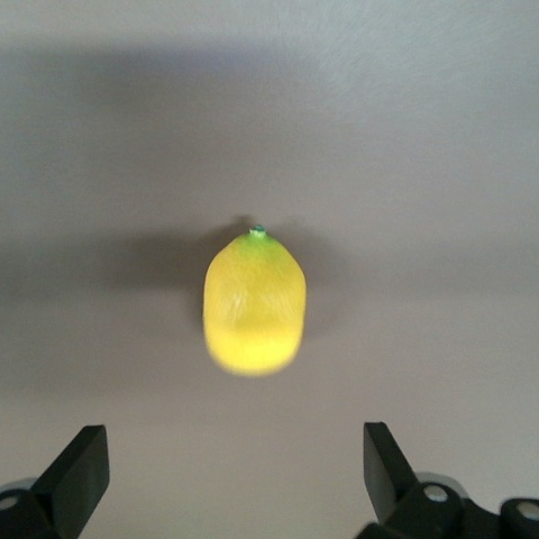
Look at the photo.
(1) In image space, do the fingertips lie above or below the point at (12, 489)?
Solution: The fingertips appear above the point at (12, 489) in the image.
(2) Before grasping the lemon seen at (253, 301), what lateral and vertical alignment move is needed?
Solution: The offset is 0.5 cm to the right and 3.5 cm up.
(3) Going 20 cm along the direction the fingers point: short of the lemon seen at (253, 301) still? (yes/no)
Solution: no
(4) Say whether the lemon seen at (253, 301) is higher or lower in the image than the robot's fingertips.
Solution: The lemon seen at (253, 301) is higher in the image.
